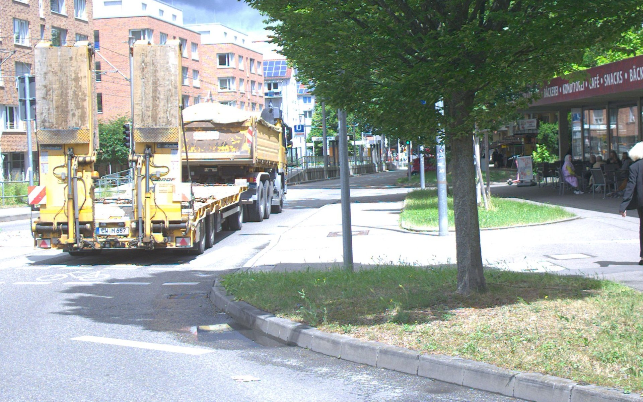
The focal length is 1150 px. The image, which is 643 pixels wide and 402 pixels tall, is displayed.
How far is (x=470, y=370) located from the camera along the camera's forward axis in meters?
8.03

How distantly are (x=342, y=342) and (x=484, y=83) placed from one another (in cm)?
264

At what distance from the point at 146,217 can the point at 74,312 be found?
197 inches

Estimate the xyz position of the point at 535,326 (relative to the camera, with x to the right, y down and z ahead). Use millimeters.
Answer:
(1765, 1047, 9375)

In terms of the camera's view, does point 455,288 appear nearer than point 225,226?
Yes

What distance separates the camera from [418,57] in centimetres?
1074

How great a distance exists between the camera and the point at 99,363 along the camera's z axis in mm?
9522

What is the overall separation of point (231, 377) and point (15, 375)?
5.71 feet

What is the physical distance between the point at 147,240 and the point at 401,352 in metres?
9.40

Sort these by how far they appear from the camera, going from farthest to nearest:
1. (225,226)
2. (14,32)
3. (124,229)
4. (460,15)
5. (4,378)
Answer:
1. (14,32)
2. (225,226)
3. (124,229)
4. (460,15)
5. (4,378)

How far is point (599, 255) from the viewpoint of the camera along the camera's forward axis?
55.8 feet

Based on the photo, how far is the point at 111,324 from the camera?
38.9 feet

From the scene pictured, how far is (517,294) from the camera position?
36.0 feet

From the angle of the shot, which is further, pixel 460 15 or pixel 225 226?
pixel 225 226

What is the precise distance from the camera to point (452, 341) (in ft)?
29.8

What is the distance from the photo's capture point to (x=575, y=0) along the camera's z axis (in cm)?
970

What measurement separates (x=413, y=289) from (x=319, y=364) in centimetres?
324

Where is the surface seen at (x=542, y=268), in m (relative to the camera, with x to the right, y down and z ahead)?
(3.00, 0.95, 15.41)

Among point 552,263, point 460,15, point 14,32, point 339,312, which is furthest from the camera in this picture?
point 14,32

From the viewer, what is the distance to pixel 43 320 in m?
12.2

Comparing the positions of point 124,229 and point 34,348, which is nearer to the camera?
point 34,348

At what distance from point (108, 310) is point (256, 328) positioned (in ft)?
7.87

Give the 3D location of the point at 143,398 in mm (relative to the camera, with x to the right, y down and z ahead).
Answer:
(-1241, 1412, 8098)
